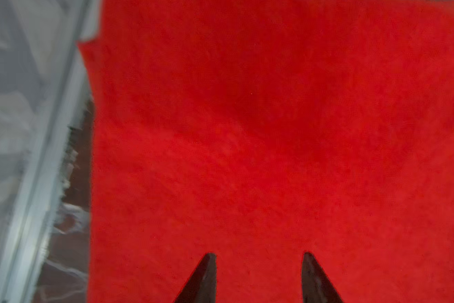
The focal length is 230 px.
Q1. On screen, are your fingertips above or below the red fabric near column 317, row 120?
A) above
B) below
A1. B) below

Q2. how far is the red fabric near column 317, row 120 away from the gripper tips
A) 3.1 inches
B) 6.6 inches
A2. A) 3.1 inches

